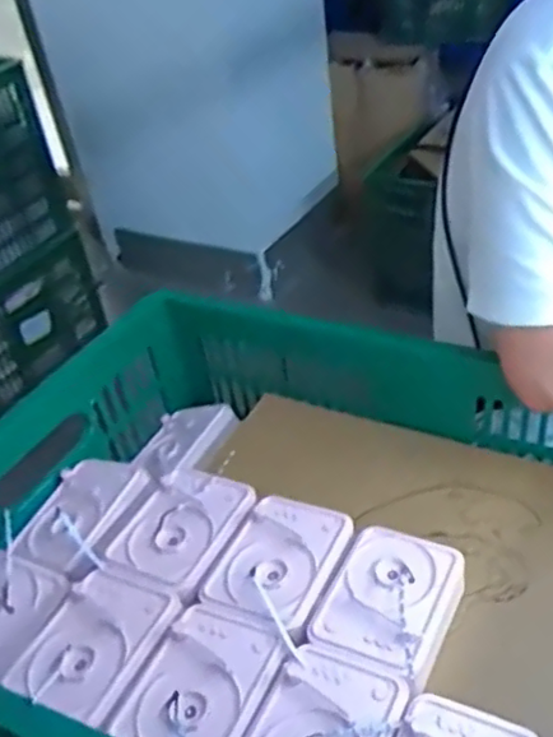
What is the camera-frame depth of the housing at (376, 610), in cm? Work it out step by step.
Edges: (424, 540), (365, 659)
True size across the line of sight ≈ 11.0 cm
Apparent size = √((424 − 365)² + (659 − 540)²) = 133 px
Focal length ≈ 740 px
Distance from the camera = focal length × true size ÷ apparent size = 740 × 11.0 ÷ 133 = 61.2 cm
